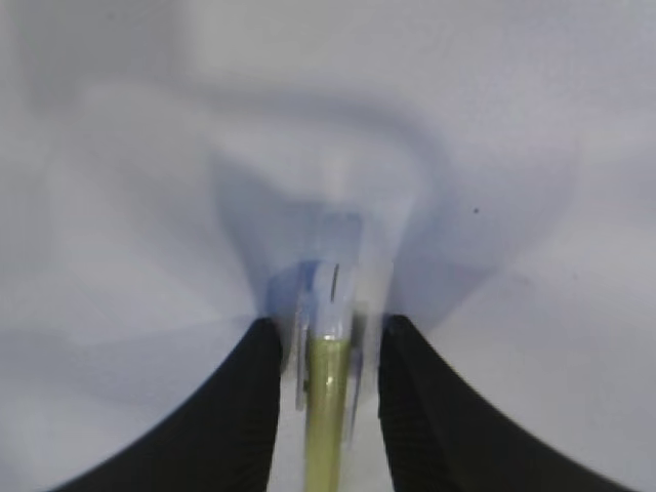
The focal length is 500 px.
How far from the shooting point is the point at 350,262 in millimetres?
114

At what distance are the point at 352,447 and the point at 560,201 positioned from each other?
0.268 feet

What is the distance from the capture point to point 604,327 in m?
0.118

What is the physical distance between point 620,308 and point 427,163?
5.7cm

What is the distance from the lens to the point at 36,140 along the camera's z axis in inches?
4.15

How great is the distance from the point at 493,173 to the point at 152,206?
7.3cm

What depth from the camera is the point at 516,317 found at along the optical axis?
0.387 feet

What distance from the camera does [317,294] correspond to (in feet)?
0.349

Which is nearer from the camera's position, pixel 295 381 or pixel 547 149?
pixel 547 149

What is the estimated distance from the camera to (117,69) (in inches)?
3.91

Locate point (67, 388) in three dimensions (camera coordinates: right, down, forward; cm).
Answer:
(-6.7, 4.2, 13.0)

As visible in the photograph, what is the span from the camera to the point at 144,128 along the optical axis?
4.08 inches

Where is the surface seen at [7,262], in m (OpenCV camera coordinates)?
(-0.074, 0.008, 0.117)

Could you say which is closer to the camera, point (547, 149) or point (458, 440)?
point (458, 440)

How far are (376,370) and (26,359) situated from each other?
0.287 ft

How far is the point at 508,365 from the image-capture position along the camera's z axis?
0.123 meters

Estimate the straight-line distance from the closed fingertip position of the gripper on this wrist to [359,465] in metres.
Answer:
0.044

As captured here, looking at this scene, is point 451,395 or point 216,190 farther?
point 216,190

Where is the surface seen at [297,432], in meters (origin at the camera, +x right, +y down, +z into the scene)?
(-0.008, 0.054, 0.133)

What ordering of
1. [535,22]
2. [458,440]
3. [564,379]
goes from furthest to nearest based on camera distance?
[564,379] > [535,22] > [458,440]

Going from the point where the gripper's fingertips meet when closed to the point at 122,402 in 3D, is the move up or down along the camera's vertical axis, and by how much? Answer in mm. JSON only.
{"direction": "down", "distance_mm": 20}

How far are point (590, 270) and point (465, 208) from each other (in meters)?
0.032

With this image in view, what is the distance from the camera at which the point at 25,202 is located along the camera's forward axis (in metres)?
0.111

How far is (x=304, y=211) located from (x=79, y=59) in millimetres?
53

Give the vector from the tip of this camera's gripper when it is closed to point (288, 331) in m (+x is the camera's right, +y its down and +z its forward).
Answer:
(-0.009, 0.000, 0.000)

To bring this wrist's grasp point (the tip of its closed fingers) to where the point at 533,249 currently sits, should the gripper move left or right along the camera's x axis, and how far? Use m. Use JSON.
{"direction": "right", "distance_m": 0.046}

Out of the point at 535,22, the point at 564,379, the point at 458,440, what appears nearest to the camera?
the point at 458,440
